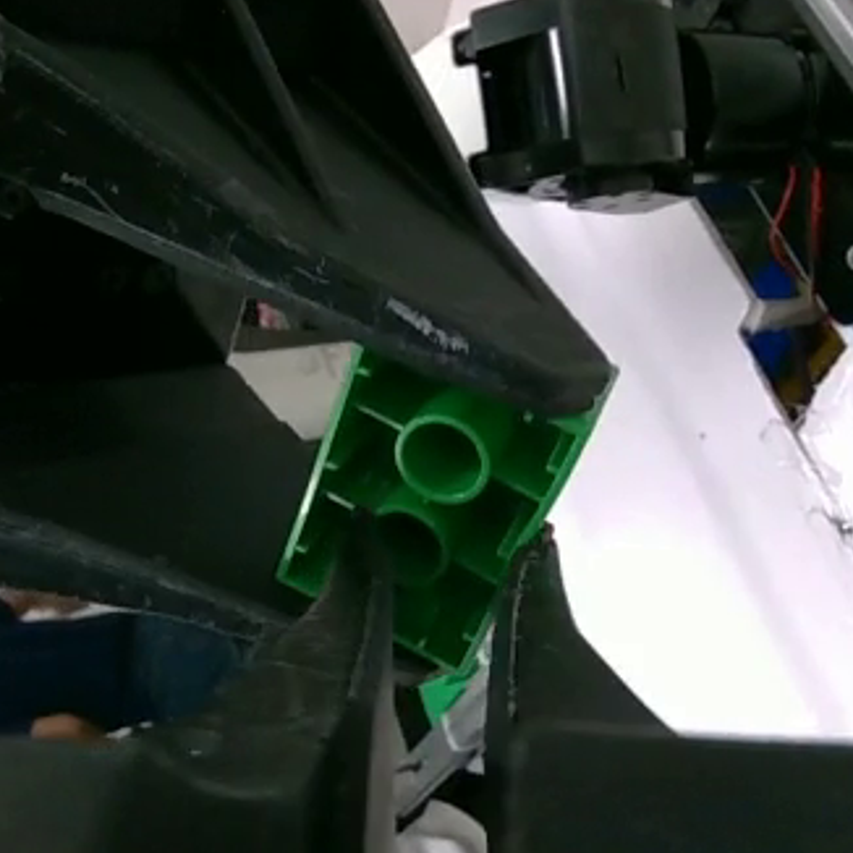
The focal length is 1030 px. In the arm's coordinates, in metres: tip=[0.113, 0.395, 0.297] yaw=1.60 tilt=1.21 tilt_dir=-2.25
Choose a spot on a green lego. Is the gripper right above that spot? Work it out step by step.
Green lego: at (438, 482)
Spot straight below the gripper: (458, 548)
Error right in the picture ≈ 0.012 m
Error up in the picture ≈ 0.015 m
Picture right, in the arm's axes = (cos(yaw), sin(yaw)) = (cos(1.60), sin(1.60)) = (-0.029, 1.000)
Picture up, in the arm's axes = (-sin(yaw), cos(yaw)) = (-1.000, -0.029)
Move = error right × picture right + error up × picture up = 0.012 × (-0.029, 1.000) + 0.015 × (-1.000, -0.029) = (-0.015, 0.012) m
Goal = tip + move = (0.113, 0.395) + (-0.015, 0.012) = (0.098, 0.407) m
Length of the move = √((-0.015)² + 0.012²) = 0.019 m
Lined up (within 0.02 m)? 0.019 < 0.02, so yes
